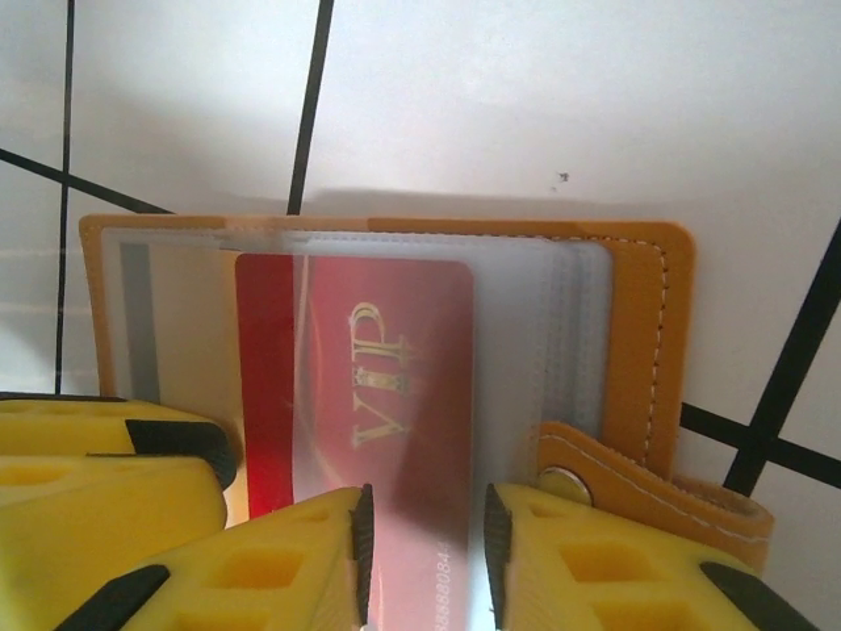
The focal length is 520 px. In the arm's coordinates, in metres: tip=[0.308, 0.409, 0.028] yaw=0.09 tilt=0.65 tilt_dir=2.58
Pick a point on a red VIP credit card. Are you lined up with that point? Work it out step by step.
Red VIP credit card: pixel (384, 325)
Going straight down, the gripper lands at: (438, 507)
Gap right in the picture ≈ -0.009 m
Gap up in the picture ≈ 0.034 m
Picture right, in the arm's axes = (cos(yaw), sin(yaw)) = (cos(0.09), sin(0.09)) = (0.996, 0.090)
Picture up, in the arm's axes = (-sin(yaw), cos(yaw)) = (-0.090, 0.996)
Move = gap right × picture right + gap up × picture up = -0.009 × (0.996, 0.090) + 0.034 × (-0.090, 0.996) = (-0.012, 0.033) m
Goal = tip + move = (0.308, 0.409) + (-0.012, 0.033) = (0.296, 0.442) m
Distance to move = √((-0.012)² + 0.033²) = 0.035 m
Lined up (within 0.02 m)? 0.035 ≥ 0.02, so no
